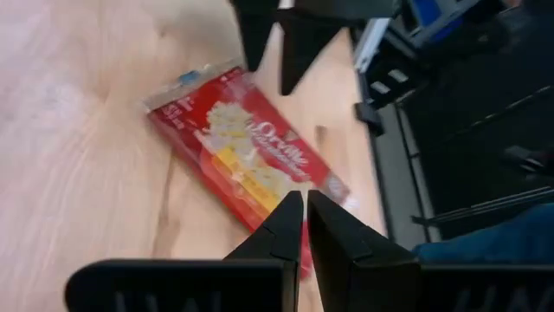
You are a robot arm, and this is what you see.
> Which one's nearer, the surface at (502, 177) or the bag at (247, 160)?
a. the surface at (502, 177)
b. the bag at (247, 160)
b
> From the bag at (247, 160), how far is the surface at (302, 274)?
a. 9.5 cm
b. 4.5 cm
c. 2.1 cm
a
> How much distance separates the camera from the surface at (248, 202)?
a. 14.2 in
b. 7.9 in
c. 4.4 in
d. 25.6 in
b
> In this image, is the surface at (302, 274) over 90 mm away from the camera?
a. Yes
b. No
a
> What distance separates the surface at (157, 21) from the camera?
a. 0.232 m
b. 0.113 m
a
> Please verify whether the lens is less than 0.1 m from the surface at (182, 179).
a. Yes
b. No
b
